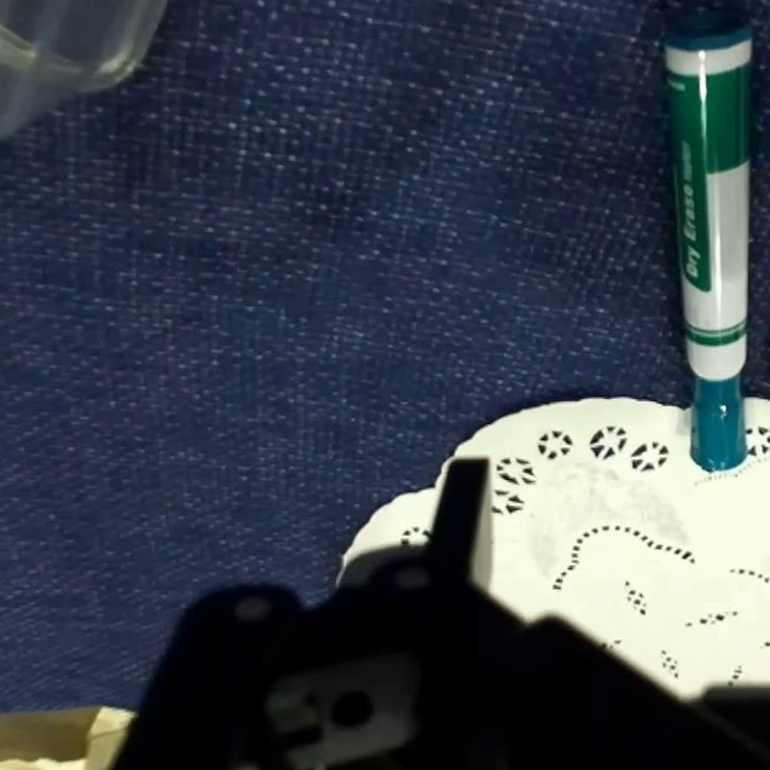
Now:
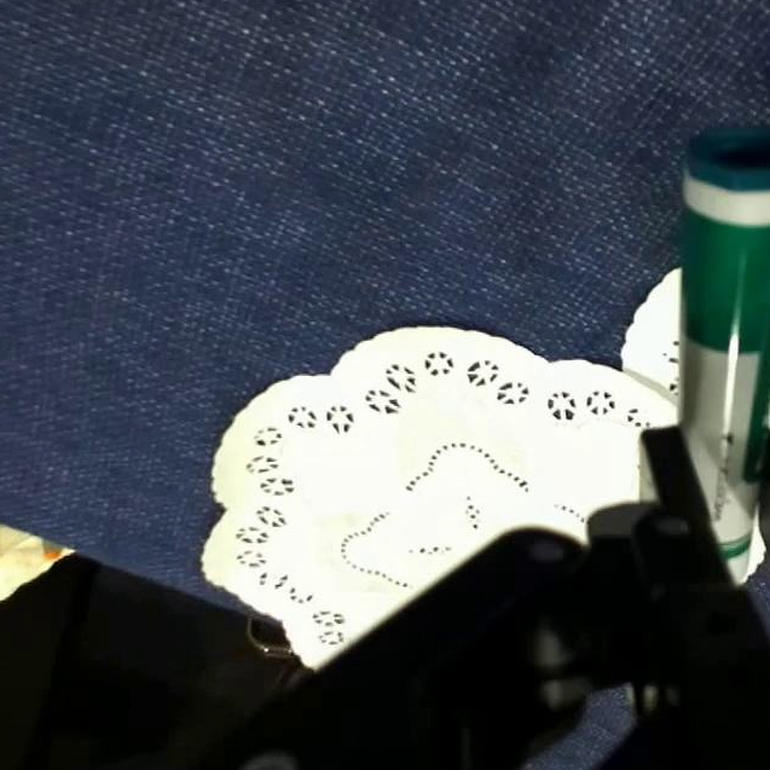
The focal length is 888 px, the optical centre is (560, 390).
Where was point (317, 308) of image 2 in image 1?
[400, 418]
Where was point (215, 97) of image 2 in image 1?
[221, 211]
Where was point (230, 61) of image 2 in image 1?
[225, 165]
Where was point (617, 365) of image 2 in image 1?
[768, 396]
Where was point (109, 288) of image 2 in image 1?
[172, 451]
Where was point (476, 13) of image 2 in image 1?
[494, 21]
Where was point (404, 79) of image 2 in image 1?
[428, 127]
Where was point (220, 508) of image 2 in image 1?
hidden
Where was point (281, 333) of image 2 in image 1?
[368, 453]
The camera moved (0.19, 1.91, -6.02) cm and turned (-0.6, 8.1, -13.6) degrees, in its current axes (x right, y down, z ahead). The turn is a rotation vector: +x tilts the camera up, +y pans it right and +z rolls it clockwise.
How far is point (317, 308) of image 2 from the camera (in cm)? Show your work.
Same point in image 1: (400, 418)
Lens distortion: small
Corrected for the turn = (400, 418) rotated by (0.6, -8.1, 13.6) degrees = (266, 355)
Disparity in x = 266 − 317 = -51 px
Pixels from centre = 266 − 560 = -294 px
Depth = (focal length × move right − pixels from centre × move ahead) / disparity = (888 × 0.19 − (-294) × (-6.02)) / (-51) = (168.72 − 1769.88) / (-51) = -1601.16 / (-51) = 31.4 cm
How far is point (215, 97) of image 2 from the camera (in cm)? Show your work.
Same point in image 1: (221, 211)
Lens distortion: small
Corrected for the turn = (221, 211) rotated by (0.6, -8.1, 13.6) degrees = (126, 94)
Disparity in x = 126 − 215 = -89 px
Pixels from centre = 126 − 560 = -434 px
Depth = (focal length × move right − pixels from centre × move ahead) / disparity = (888 × 0.19 − (-434) × (-6.02)) / (-89) = (168.72 − 2612.68) / (-89) = -2443.96 / (-89) = 27.5 cm
